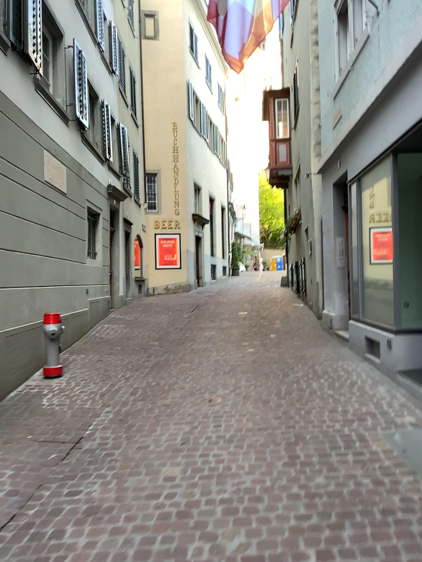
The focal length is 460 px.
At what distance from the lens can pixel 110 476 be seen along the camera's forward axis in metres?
3.03

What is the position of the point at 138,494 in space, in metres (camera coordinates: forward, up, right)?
(2.78, -1.31, -0.43)

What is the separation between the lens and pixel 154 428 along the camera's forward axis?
3.80 metres

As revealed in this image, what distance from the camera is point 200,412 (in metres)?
4.09

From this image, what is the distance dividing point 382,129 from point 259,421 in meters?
3.25

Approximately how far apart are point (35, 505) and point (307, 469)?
1.66 metres

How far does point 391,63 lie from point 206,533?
400 centimetres

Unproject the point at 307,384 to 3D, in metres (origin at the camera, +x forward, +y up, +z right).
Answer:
(4.69, -1.11, 0.99)

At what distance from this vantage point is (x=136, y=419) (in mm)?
4031

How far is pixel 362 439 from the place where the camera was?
328 centimetres

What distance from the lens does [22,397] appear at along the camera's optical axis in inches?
186

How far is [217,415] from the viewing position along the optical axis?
4.00m

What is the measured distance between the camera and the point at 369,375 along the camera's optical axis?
4926mm

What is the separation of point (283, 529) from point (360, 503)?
47cm

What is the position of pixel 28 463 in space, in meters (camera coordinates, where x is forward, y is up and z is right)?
(3.31, -1.35, -1.29)

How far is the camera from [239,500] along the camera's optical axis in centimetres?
260
